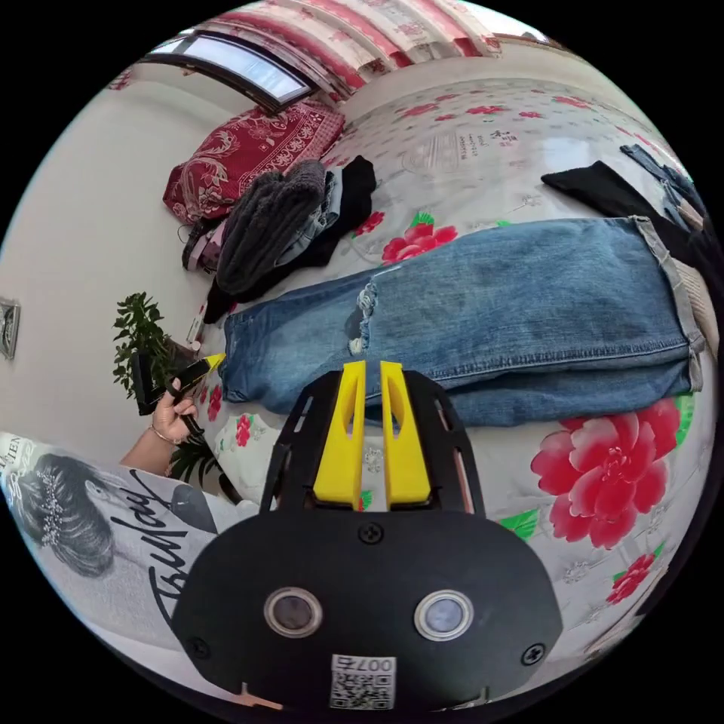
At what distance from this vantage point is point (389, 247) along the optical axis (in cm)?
48.1

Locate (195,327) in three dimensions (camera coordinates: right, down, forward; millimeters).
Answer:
(-1296, -315, 1325)

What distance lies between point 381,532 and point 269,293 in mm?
906

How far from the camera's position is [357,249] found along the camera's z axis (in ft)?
1.804

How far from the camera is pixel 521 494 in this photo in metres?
0.215

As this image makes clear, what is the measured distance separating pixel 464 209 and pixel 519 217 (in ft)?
0.443

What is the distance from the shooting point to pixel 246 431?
2.061ft

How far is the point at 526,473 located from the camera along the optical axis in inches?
8.67

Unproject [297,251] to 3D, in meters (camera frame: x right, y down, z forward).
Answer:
(-0.214, -0.383, 0.615)

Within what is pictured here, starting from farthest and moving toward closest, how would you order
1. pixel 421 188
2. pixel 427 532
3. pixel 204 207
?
pixel 204 207 > pixel 421 188 > pixel 427 532

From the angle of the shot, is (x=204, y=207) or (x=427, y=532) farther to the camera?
(x=204, y=207)

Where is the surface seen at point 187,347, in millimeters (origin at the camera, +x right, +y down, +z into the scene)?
(-1359, -163, 1305)

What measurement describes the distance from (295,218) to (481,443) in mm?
708

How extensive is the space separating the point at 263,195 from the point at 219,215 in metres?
0.886

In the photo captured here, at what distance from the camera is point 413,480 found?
0.063 m

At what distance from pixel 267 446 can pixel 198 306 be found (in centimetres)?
151.0

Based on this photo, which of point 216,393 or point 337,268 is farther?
point 216,393

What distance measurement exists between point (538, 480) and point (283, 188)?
0.835 meters

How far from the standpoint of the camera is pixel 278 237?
558 mm

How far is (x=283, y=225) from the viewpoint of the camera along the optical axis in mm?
528

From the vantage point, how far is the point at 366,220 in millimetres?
568

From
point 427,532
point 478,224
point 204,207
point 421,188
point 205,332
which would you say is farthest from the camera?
point 205,332

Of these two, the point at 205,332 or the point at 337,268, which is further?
the point at 205,332
